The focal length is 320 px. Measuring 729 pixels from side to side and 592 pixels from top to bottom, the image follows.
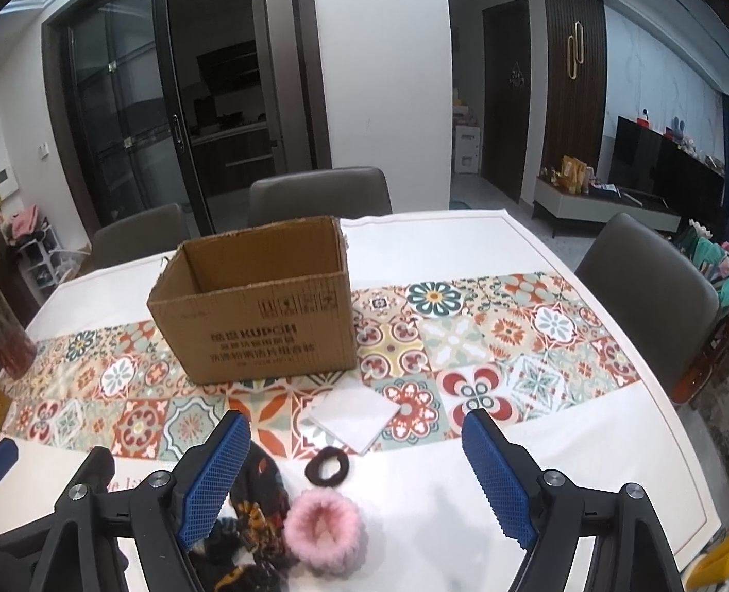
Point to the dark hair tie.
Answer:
(327, 465)

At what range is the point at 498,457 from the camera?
0.08 metres

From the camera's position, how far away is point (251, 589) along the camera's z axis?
0.17 metres

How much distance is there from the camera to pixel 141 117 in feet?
3.95

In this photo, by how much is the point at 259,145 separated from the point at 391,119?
2.35m

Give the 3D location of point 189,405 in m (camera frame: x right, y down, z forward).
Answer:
(-0.240, 0.147, 0.370)

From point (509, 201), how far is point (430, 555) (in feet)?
10.57

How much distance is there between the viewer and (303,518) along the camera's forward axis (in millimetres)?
221

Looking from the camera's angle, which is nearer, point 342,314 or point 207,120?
point 342,314

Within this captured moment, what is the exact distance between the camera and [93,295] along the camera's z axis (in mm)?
635

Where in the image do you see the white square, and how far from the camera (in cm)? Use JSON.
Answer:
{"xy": [356, 415], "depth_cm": 35.1}

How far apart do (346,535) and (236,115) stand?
13.095 feet

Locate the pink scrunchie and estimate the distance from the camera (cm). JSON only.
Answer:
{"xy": [322, 530], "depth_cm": 21.7}

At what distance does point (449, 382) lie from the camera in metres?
0.39

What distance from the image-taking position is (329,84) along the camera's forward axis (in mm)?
1214

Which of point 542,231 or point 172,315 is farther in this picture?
point 542,231

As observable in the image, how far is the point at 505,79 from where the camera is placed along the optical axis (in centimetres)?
246.8

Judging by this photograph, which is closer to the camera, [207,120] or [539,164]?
[539,164]

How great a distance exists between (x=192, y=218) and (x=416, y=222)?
1469mm

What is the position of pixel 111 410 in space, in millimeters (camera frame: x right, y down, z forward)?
(-399, 168, 357)
